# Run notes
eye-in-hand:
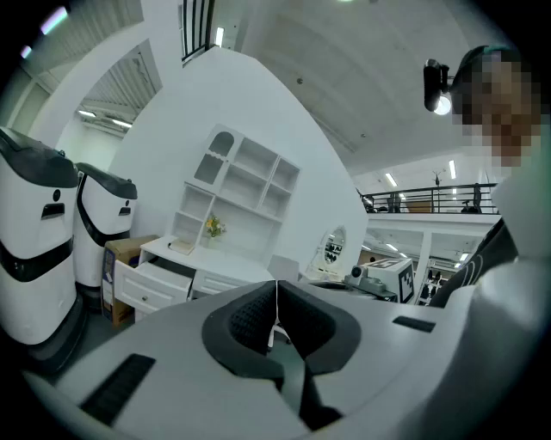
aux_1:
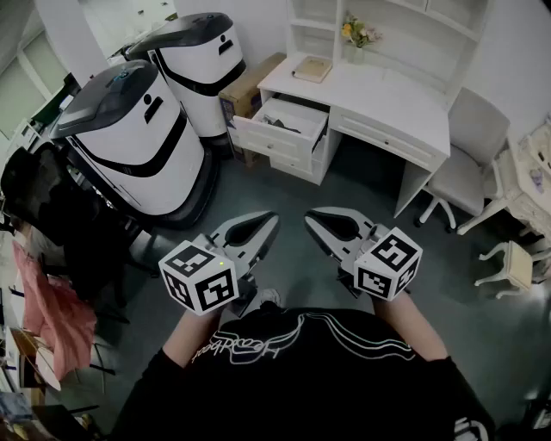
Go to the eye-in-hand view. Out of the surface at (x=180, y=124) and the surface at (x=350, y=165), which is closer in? the surface at (x=180, y=124)
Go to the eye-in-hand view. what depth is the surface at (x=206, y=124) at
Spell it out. one hundred twenty-two centimetres
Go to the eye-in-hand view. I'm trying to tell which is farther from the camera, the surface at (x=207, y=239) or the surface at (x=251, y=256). the surface at (x=251, y=256)
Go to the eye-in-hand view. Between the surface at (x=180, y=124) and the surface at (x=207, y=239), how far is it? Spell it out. one hundred forty centimetres
